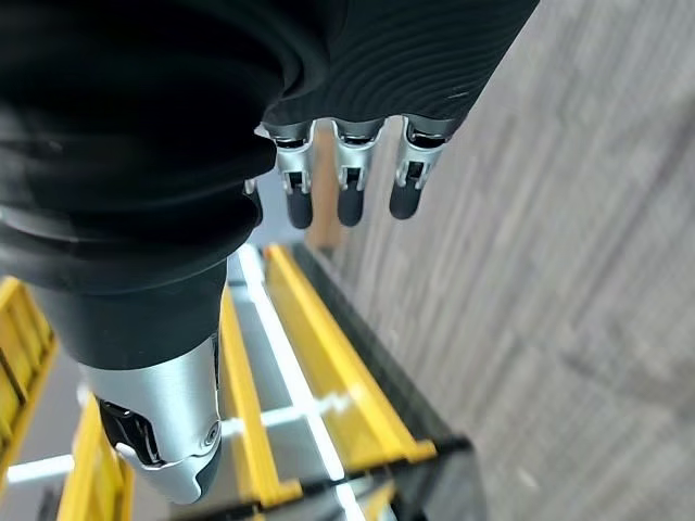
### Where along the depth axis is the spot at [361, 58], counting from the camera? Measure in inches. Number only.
3.0

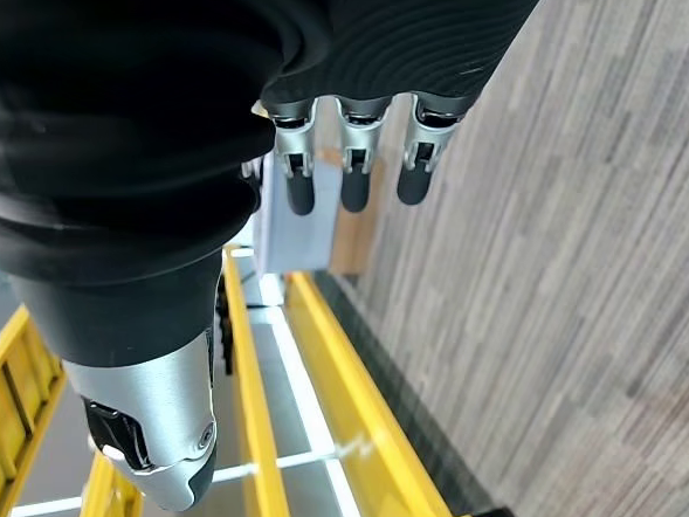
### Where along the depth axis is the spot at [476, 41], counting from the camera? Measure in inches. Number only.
3.4

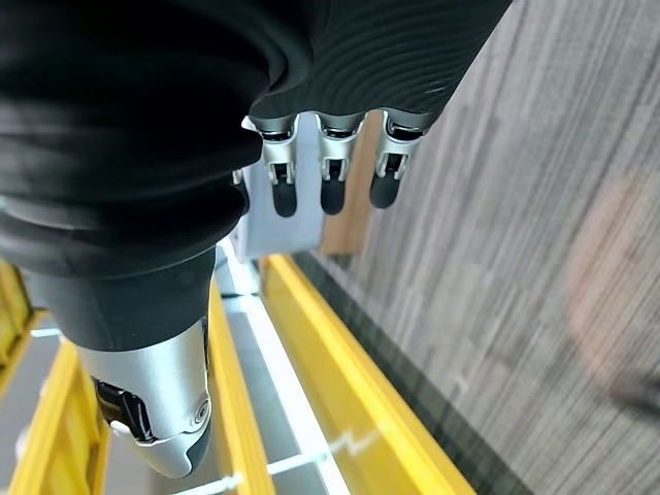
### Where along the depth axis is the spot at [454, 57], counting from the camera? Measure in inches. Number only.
3.2

